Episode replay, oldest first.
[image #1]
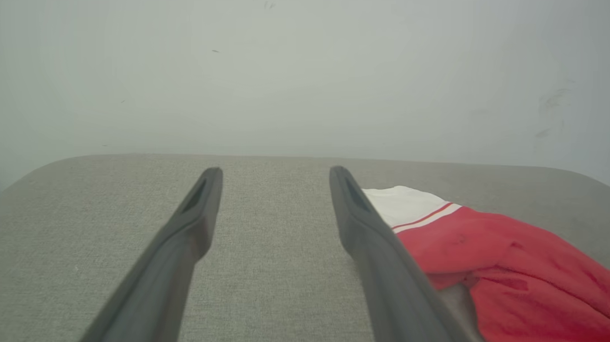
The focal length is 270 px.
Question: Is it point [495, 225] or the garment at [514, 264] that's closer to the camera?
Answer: garment at [514, 264]

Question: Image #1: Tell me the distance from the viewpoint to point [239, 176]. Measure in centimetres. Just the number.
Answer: 42.0

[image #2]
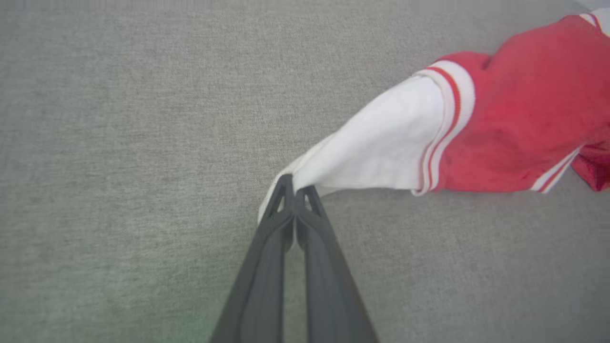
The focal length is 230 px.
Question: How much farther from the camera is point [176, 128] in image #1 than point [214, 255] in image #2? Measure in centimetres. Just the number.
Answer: 48.6

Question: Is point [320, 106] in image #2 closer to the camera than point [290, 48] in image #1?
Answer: Yes.

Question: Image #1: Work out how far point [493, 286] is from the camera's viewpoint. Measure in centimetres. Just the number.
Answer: 23.7

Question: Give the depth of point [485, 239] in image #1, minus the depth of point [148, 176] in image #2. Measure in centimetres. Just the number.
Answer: 13.1

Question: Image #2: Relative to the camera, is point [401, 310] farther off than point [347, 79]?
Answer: No.

